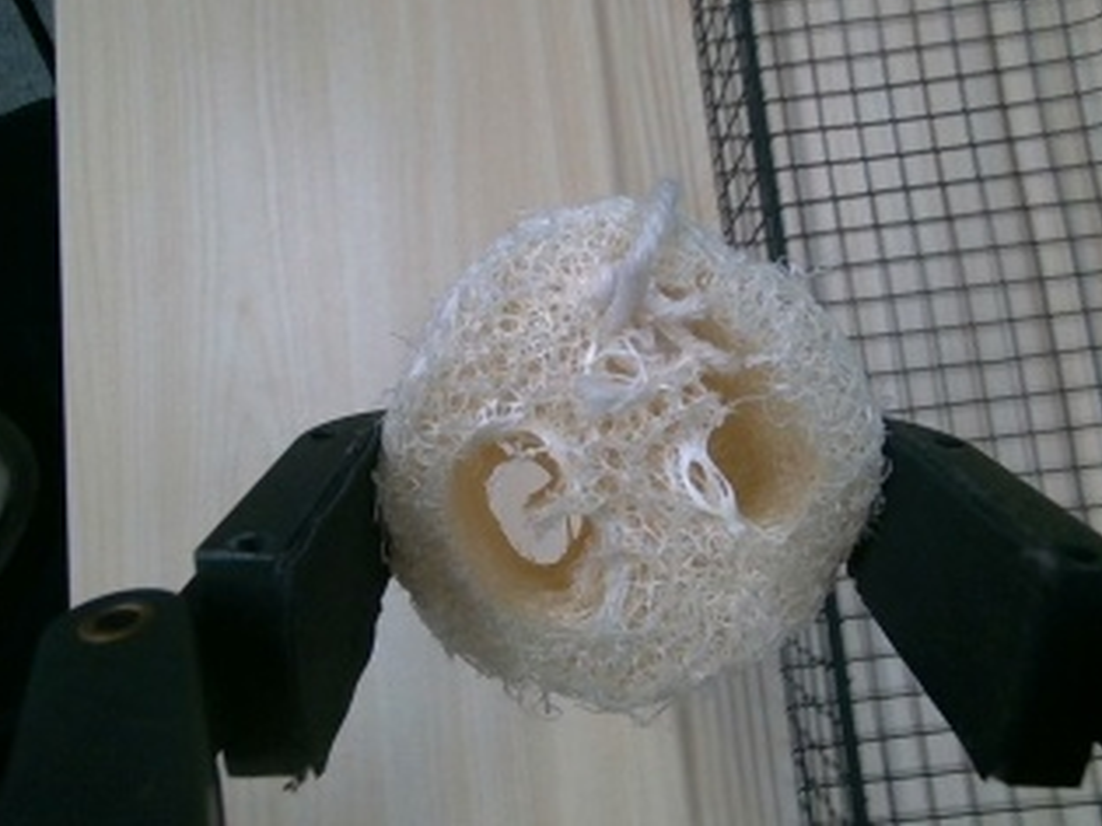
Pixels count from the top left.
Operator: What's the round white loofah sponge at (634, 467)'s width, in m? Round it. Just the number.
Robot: 0.05
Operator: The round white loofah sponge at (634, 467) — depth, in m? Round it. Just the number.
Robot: 0.08
